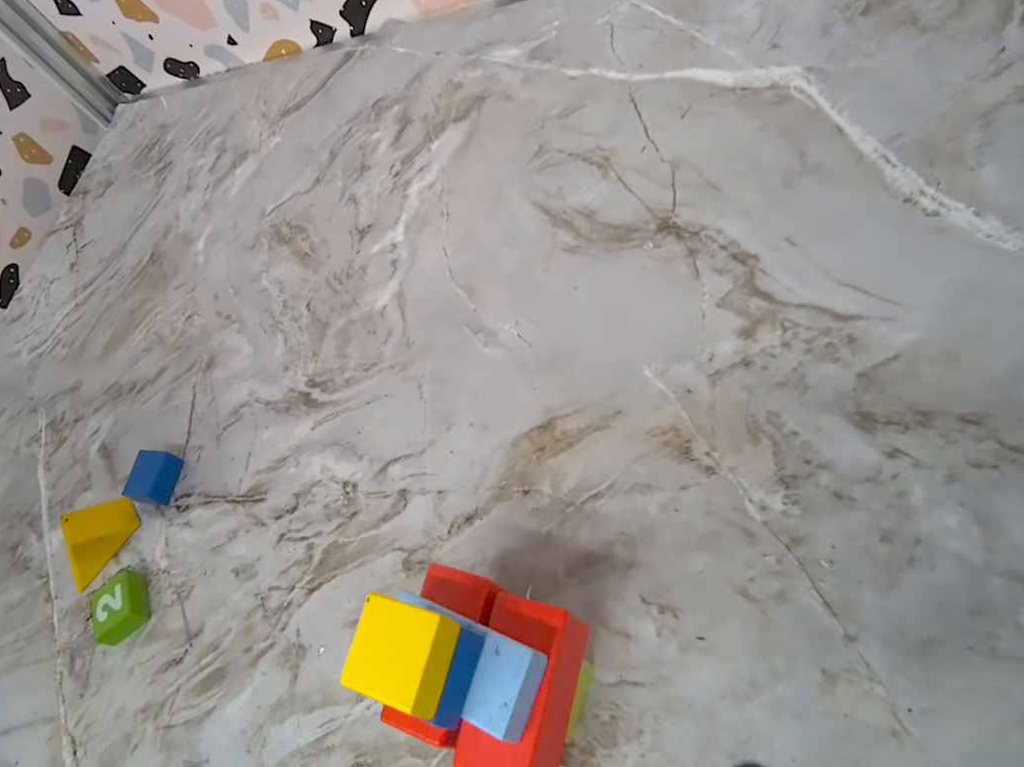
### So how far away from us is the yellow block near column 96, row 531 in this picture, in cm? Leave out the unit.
42.7

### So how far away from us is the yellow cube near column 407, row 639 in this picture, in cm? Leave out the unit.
21.4

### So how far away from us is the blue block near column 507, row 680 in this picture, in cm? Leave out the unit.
22.5

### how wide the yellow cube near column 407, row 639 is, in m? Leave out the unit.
0.033

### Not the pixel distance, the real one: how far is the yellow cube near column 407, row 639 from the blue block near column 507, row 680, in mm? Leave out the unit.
38

